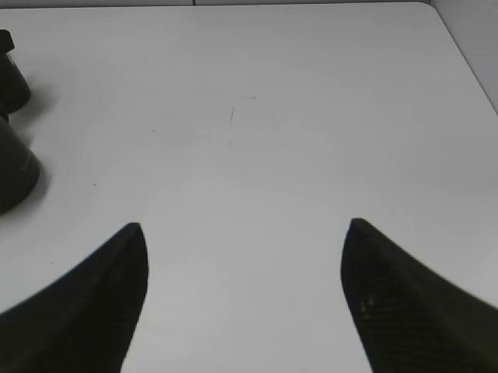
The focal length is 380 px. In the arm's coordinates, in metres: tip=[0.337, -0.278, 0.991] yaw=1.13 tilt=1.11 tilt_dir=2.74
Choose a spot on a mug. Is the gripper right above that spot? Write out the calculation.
Mug: pixel (12, 168)
Going straight down, the gripper lands: below the image
Error right in the image ~ -0.226 m
Error up in the image ~ 0.180 m
Image right, in the arm's axes = (cos(yaw), sin(yaw)) = (cos(1.13), sin(1.13)) = (0.427, 0.904)
Image up, in the arm's axes = (-sin(yaw), cos(yaw)) = (-0.904, 0.427)
Move = error right * image right + error up * image up = -0.226 * (0.427, 0.904) + 0.180 * (-0.904, 0.427) = (-0.259, -0.127) m
Target = tip + move = (0.337, -0.278) + (-0.259, -0.127) = (0.078, -0.405) m
Distance to move = sqrt((-0.259)**2 + (-0.127)**2) = 0.288 m
Lined up (within 0.02 m)? 0.288 >= 0.02, so no
